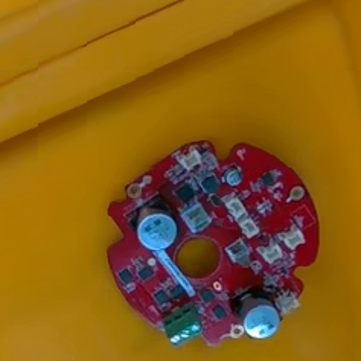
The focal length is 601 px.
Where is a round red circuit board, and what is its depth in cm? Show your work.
Position in the image: (232, 221)
Edges: (111, 243), (318, 243)
Span in pixels = 318 − 111 = 207 px
True span ≈ 9.0 cm
Distance from the camera = focal length × true span / span in pixels = 601 × 9.0 / 207 = 26.1 cm
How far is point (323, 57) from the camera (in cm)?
25.3
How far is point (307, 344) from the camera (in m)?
0.29
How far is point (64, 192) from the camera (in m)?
0.25
